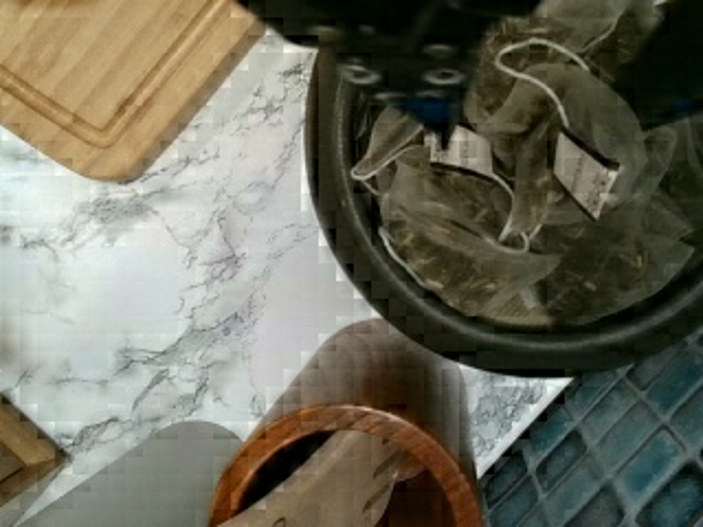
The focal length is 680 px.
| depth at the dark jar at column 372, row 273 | 0.216 m |
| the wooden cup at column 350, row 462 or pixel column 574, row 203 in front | Pixel column 574, row 203 |
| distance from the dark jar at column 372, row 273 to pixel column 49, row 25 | 0.240 m |
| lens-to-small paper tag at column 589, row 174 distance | 0.166 m |
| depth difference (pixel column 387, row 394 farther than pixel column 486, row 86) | 0.043 m |
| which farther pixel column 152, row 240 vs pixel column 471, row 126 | Pixel column 152, row 240 |
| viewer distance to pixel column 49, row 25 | 0.352 m |
